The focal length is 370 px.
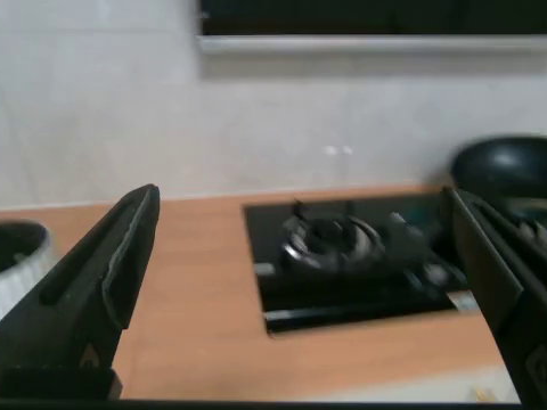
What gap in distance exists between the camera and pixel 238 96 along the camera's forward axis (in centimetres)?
86.1

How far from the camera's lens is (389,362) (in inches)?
21.43

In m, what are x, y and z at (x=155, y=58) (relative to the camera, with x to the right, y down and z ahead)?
(-0.250, -0.311, 0.792)

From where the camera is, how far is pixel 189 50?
0.795 meters

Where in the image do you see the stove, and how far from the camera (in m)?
(368, 268), 0.720 m

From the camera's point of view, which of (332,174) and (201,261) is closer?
(201,261)

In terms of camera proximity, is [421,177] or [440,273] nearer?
[440,273]

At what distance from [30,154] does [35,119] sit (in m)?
0.090

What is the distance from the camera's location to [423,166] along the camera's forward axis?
1.054 m

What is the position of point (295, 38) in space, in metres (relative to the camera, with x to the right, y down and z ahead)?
(0.044, -0.330, 0.736)

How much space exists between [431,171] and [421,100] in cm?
22.1

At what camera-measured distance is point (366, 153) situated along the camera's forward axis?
100.1 cm

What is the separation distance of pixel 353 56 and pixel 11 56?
72.2cm

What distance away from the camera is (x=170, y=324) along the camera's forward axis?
0.589 m

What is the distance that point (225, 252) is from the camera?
75.4 cm

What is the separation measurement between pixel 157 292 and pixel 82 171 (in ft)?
1.384

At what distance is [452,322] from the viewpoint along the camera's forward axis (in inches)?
24.09

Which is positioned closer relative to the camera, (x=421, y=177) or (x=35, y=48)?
(x=35, y=48)
